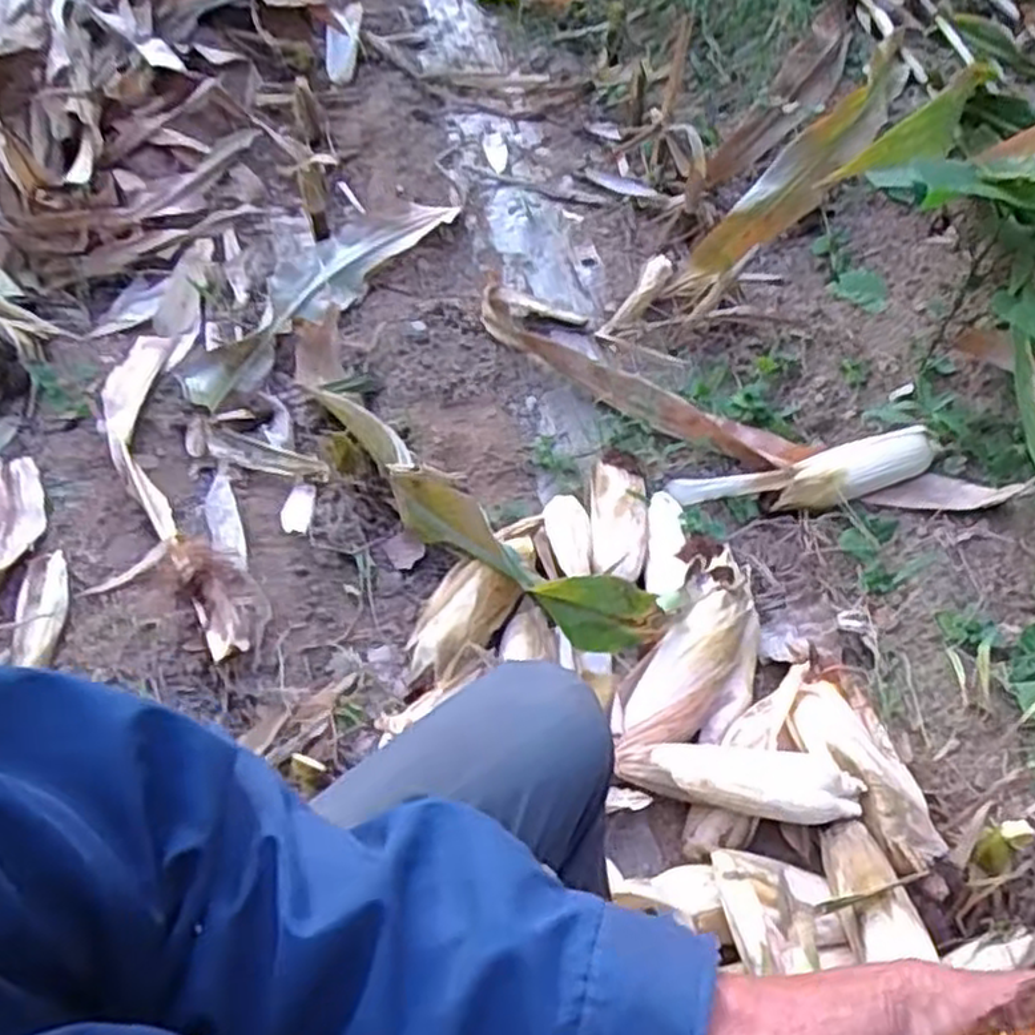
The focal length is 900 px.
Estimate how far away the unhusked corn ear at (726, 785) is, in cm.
93.2
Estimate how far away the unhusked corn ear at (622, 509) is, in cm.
118.9
